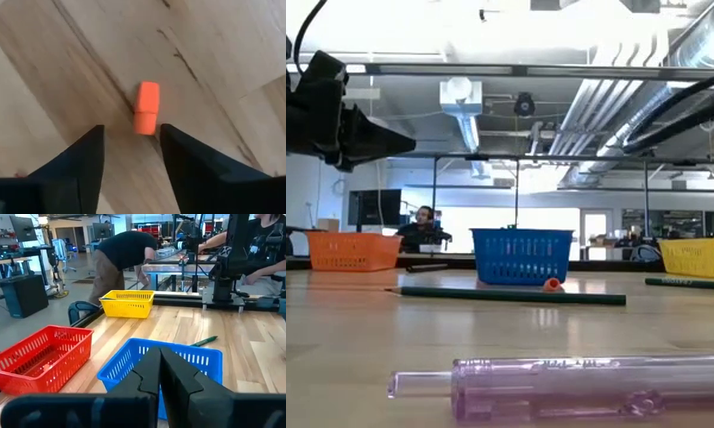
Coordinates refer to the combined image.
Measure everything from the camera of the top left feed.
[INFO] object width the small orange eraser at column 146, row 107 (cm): 1.2
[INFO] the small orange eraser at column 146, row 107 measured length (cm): 2.6
